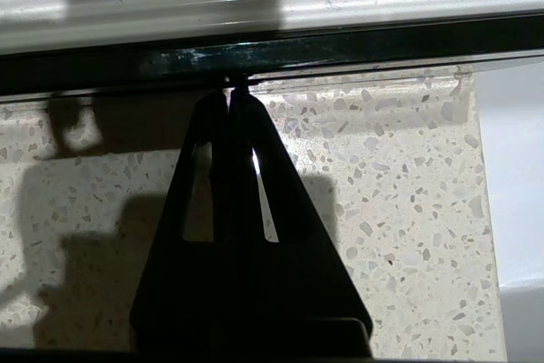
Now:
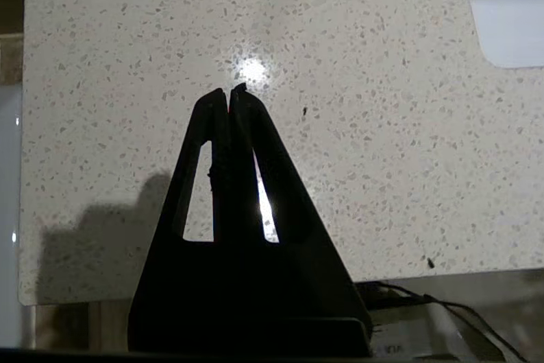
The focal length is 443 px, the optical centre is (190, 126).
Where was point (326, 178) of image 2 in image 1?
out of view
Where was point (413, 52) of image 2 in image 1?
out of view
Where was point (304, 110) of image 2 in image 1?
out of view
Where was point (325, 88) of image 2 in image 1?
out of view
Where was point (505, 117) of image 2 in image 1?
out of view
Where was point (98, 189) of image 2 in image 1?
out of view
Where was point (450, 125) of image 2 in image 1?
out of view
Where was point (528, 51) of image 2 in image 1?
out of view
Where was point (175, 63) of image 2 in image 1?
out of view
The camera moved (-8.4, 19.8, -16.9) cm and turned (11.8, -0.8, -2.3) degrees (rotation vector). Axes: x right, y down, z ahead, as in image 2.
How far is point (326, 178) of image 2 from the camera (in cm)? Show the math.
Same point in image 1: out of view, so can't triangulate
Estimated depth ≈ 28.4 cm
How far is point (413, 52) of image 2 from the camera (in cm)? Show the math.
Same point in image 1: out of view, so can't triangulate
Estimated depth ≈ 30.4 cm
